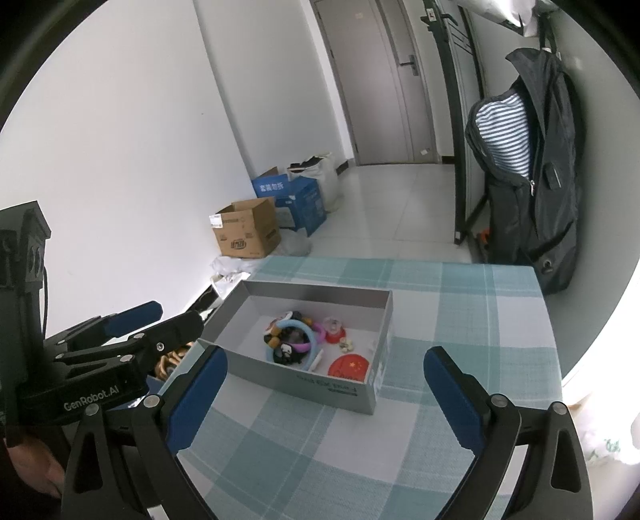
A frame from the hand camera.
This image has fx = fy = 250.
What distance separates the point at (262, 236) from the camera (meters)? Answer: 1.001 m
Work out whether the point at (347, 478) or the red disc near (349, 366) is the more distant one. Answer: the red disc near (349, 366)
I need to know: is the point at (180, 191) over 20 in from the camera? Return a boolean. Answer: true
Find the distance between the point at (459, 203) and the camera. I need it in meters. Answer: 0.863 m
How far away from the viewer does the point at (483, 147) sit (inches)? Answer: 9.9 in
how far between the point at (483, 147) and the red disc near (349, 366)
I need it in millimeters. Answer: 327 mm
